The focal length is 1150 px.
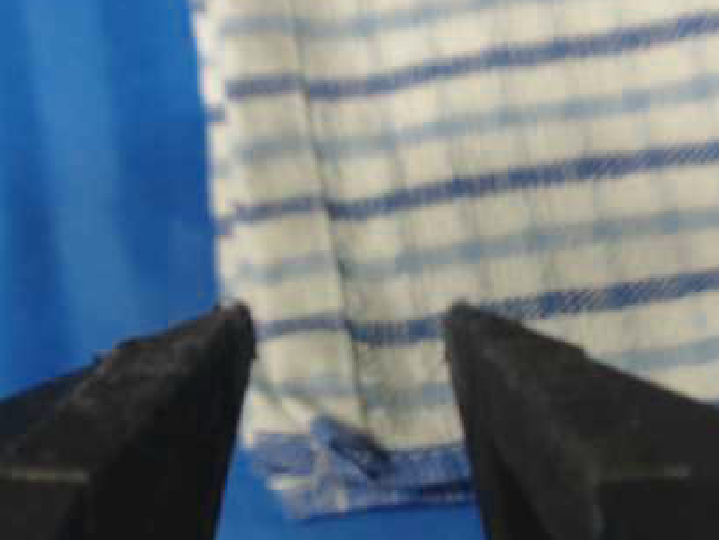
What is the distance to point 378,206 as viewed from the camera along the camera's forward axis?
0.231 metres

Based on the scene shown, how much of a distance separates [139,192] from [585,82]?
97 mm

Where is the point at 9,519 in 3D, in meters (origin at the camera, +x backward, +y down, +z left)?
(-0.069, 0.015, 0.021)

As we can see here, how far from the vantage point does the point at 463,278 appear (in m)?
0.224

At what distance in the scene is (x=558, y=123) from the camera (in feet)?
0.757

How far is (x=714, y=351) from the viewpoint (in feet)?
0.701

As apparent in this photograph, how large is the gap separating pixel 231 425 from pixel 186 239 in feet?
0.486

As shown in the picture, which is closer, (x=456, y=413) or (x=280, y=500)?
(x=456, y=413)

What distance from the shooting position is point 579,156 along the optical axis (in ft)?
0.748

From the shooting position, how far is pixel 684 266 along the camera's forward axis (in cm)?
21.9

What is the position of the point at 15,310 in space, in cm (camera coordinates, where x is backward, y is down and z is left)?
(-24.9, 0.9, 7.5)

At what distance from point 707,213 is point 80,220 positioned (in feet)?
0.430

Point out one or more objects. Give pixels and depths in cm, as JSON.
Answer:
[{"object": "towel", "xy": [562, 140], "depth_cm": 23.0}]

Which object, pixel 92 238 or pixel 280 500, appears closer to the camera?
pixel 280 500

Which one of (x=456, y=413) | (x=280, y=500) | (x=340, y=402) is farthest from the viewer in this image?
(x=340, y=402)

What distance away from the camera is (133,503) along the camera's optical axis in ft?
0.265

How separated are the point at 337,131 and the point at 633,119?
0.060 m

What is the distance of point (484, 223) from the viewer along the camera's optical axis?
0.226 metres
